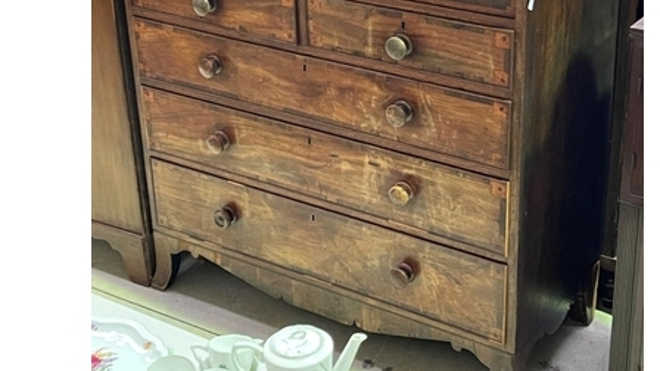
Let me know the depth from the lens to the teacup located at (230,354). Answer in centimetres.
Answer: 243.3 centimetres
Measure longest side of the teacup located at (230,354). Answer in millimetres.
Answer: 106 millimetres
